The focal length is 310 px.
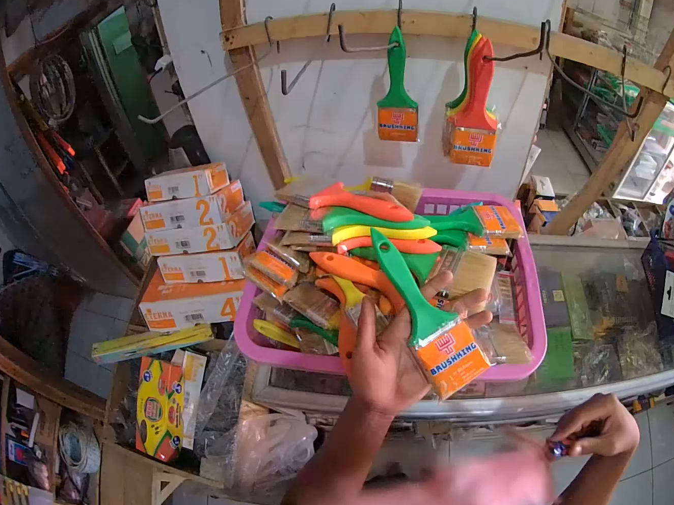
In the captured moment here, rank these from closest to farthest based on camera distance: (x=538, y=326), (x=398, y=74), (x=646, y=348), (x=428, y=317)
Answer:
(x=428, y=317)
(x=538, y=326)
(x=398, y=74)
(x=646, y=348)

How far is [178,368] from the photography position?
53.6 centimetres

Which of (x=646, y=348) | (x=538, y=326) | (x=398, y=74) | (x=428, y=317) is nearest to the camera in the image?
(x=428, y=317)

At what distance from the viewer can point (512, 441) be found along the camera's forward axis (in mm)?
242

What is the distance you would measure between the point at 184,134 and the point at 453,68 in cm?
62.2

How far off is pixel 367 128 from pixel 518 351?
0.451 meters

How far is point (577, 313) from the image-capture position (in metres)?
0.586

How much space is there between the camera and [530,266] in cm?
38.1

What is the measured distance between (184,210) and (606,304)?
1.020 m

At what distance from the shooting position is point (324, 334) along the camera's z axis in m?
0.384

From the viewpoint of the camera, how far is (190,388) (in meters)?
0.547

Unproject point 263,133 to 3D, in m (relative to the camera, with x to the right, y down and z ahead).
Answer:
(-0.149, -0.226, 0.564)

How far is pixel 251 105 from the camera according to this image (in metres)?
0.516

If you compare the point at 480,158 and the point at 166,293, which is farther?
the point at 166,293

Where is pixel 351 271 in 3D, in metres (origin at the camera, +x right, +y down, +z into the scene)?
(0.018, 0.023, 0.394)

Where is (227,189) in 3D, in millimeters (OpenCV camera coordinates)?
(-235, -131, 628)

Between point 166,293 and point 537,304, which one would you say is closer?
point 537,304

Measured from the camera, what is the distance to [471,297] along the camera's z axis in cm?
30.1

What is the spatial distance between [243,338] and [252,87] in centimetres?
41.4

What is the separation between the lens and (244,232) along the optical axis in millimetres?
657

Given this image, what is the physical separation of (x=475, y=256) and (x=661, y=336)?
1.687 feet

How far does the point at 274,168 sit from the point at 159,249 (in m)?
0.318

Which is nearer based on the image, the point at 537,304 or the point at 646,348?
the point at 537,304
